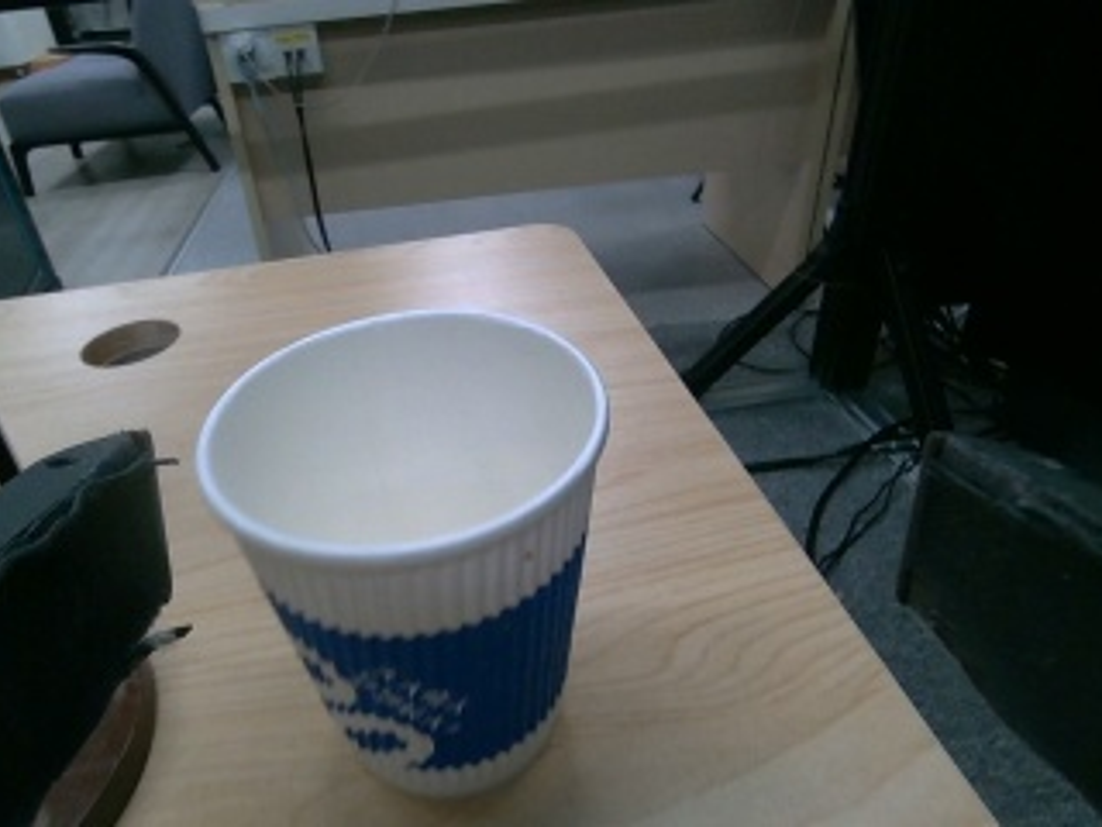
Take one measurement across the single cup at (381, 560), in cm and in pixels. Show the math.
Physical span ≈ 9.8 cm
Opposite edges: (351, 739), (425, 311)
Span in the image = √((425 - 351)² + (739 - 311)²) = 434 px
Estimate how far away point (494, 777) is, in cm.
17.1
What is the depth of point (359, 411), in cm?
18.1
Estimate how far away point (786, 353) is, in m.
1.540
